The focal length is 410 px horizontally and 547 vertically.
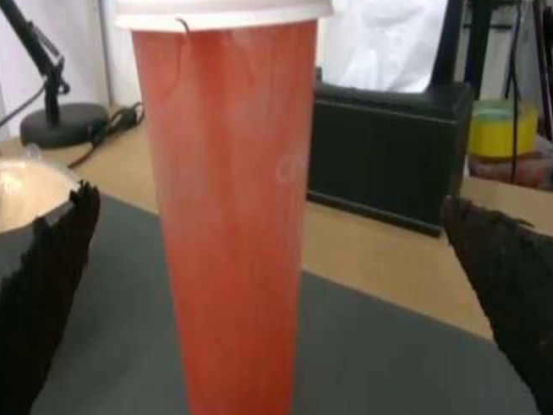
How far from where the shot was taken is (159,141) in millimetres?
158

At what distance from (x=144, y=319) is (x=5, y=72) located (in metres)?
0.947

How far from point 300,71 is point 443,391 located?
19.6cm

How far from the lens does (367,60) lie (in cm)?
46.6

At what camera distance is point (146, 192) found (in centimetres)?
50.0

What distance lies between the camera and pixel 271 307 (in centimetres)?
18.3

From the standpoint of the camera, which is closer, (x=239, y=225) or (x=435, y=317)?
(x=239, y=225)

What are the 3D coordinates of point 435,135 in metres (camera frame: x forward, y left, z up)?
(0.394, -0.145, 0.050)

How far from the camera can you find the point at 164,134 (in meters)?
0.153

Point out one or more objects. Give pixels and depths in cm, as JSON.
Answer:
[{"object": "cup", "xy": [235, 218], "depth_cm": 15.7}]

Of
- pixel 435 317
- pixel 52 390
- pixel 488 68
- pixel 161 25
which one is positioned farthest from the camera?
pixel 488 68

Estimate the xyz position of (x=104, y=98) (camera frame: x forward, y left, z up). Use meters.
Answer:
(0.842, 0.368, 0.175)

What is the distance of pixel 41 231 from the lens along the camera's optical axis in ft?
0.296

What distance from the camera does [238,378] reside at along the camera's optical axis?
18.7 cm

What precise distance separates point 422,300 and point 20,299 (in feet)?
1.036

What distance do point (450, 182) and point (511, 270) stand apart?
0.314m

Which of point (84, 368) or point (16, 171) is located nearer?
point (84, 368)

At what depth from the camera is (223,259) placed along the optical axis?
0.163 meters
